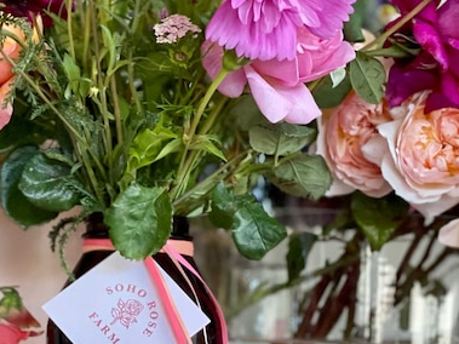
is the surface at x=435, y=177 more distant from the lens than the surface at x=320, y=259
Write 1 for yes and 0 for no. 0
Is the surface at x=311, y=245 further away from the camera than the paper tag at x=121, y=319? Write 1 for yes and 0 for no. 1
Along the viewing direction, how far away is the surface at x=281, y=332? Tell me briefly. Depth: 38.5 inches.
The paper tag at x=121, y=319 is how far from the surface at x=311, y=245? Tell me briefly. Roughly 9.6 inches.
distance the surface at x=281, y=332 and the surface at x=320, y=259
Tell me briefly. Around 2.2 inches.
